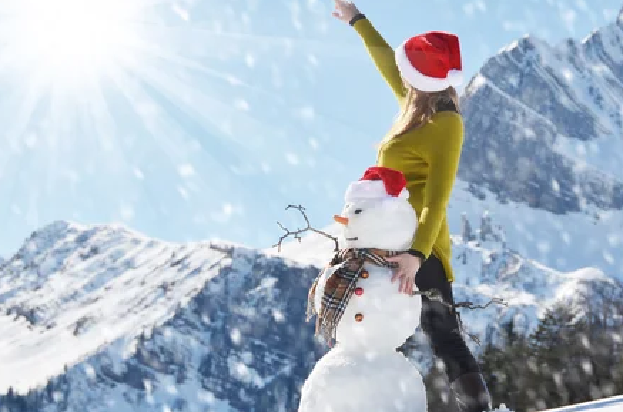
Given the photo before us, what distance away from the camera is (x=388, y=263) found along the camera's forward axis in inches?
147

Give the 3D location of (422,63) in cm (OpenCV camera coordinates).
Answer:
(55, -71, 429)

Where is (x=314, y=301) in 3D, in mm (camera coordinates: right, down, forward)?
(13, 432, 3921)

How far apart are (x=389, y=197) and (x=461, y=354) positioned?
79cm

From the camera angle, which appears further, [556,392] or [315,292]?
[556,392]

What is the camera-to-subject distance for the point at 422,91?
4364mm

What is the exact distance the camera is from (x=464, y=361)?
3907 mm

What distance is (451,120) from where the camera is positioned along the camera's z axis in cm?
418

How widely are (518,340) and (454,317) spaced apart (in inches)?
1320

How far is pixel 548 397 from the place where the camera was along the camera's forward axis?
28589mm

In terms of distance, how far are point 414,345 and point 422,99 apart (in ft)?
44.0

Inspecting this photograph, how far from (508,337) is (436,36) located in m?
33.8

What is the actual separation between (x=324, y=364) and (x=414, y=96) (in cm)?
148

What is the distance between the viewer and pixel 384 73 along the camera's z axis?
512 centimetres

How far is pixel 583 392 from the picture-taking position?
27.9 metres

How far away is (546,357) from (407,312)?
29.3 meters

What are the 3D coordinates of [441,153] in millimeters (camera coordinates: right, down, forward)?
(609, -248, 4049)

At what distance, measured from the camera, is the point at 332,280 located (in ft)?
12.3

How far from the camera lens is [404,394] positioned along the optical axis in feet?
12.0

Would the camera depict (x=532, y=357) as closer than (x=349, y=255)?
No

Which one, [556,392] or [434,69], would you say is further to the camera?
[556,392]
